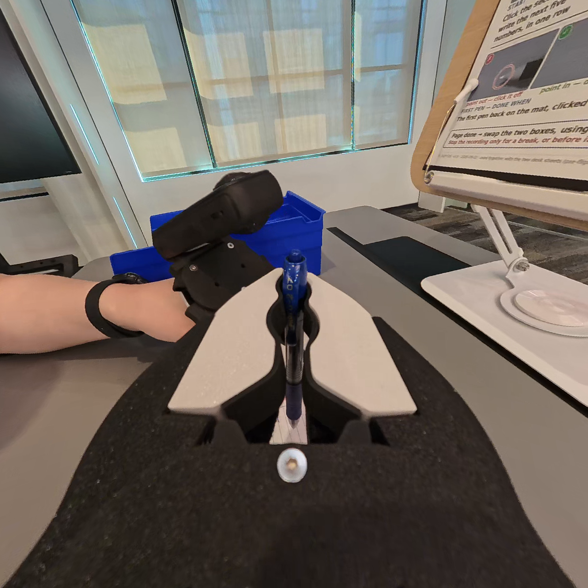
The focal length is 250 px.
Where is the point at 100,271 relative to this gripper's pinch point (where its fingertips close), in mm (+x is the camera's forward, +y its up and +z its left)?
(397, 40, 423)

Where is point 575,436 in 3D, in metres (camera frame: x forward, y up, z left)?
(0.166, -0.096, -0.190)

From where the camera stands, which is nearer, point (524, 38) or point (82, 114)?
point (524, 38)

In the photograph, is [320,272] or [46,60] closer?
[320,272]

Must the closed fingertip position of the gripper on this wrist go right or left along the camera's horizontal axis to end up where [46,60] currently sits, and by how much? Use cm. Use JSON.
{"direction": "left", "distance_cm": 164.3}

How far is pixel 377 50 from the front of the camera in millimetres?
2440

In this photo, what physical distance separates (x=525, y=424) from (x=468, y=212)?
3.474 metres

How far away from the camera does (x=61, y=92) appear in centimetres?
172.0

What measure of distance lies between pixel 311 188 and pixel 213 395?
303.4 centimetres

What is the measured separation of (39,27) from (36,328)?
8.795 feet

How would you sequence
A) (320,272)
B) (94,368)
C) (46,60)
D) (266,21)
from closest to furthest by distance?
(94,368)
(320,272)
(46,60)
(266,21)

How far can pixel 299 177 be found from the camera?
8.961ft

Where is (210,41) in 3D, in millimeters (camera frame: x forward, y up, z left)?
(2096, 2145, 709)

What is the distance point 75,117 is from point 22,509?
8.601 ft

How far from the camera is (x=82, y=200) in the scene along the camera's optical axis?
214.7cm

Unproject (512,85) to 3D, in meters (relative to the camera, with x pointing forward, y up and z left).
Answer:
(0.208, 0.175, -0.184)

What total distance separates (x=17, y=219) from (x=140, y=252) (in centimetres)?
310.1

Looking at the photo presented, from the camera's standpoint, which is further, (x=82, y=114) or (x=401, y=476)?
(x=82, y=114)

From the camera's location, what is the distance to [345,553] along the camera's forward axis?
0.127ft

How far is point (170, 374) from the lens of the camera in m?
0.070

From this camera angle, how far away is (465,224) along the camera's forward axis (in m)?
2.553

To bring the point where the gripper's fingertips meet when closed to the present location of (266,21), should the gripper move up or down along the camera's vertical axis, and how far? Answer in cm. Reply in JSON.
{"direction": "up", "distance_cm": 234.5}

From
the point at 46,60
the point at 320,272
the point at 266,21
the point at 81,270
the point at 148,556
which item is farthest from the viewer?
the point at 266,21

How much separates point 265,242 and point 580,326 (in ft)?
1.129

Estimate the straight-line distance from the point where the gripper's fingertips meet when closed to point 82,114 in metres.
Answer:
2.833

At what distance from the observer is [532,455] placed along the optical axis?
0.523ft

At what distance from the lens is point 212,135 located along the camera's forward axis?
2404mm
